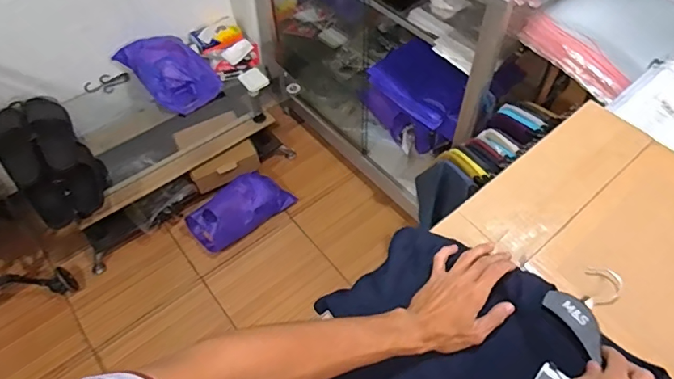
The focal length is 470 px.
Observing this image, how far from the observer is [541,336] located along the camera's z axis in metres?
0.59

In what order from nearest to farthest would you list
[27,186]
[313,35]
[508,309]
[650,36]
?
[508,309]
[650,36]
[27,186]
[313,35]

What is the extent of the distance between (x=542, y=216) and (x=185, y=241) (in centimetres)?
141.3

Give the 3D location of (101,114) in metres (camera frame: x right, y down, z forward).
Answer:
(-0.882, -0.284, 1.821)

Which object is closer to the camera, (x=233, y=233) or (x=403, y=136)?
(x=403, y=136)

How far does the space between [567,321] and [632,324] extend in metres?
0.10

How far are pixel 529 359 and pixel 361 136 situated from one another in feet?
4.54

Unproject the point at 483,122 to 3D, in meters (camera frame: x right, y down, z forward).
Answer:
(0.411, -0.187, 1.291)

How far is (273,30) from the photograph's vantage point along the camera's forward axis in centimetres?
187.5

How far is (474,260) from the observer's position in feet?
2.01

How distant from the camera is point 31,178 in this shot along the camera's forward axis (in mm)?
1408

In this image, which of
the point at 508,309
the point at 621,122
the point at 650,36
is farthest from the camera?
the point at 650,36

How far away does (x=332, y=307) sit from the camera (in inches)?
25.18

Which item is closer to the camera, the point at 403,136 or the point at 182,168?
the point at 403,136

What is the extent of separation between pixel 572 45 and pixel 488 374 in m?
0.77

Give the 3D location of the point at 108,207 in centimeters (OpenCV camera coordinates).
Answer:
(-76.1, 5.8, 162.7)

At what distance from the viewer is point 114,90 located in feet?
5.92

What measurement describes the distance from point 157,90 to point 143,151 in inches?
10.22

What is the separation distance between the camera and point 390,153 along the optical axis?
1848 millimetres

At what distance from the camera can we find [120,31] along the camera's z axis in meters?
1.69

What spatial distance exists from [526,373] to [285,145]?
1574 mm

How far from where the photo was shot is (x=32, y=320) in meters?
1.68

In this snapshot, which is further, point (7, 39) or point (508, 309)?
point (7, 39)
